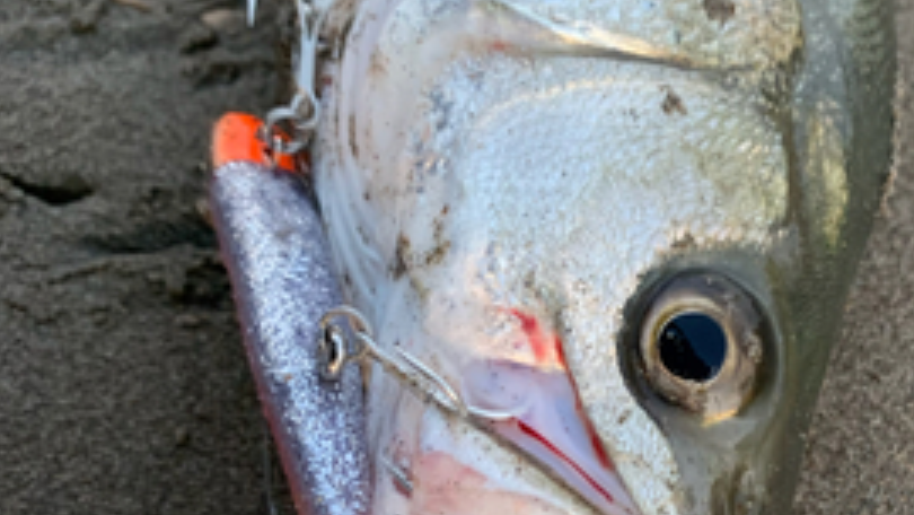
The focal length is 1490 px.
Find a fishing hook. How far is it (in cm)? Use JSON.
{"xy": [394, 364], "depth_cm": 21.2}
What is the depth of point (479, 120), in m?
0.225
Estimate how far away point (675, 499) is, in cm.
20.6
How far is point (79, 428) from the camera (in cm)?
26.9
